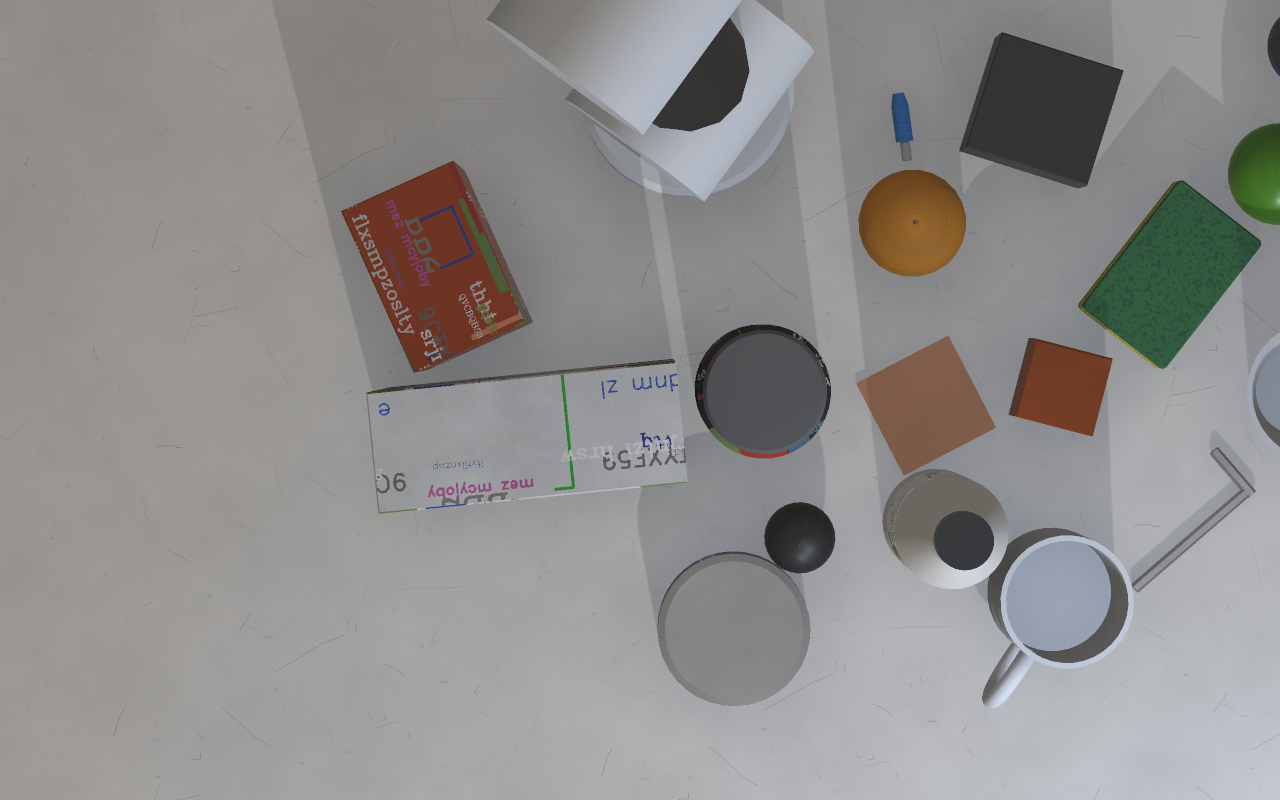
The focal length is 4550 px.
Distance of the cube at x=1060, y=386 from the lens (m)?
around 2.52 metres
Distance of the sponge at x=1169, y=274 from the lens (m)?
around 2.53 metres
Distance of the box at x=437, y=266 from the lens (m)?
around 2.40 metres
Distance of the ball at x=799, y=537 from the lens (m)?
around 2.53 metres
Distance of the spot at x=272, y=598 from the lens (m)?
around 2.57 metres
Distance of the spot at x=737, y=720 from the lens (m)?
around 2.57 metres
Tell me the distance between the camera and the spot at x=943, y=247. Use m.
around 2.51 metres
